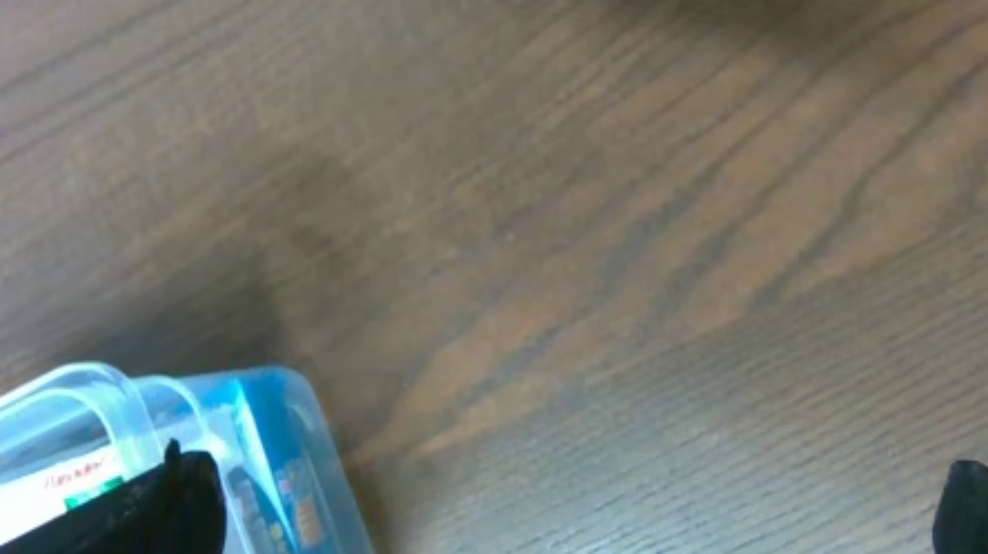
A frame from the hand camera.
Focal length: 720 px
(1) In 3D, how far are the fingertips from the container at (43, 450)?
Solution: 8.2 inches
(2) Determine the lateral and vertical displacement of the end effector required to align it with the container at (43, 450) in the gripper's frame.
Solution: left: 6.5 inches / down: 3.0 inches
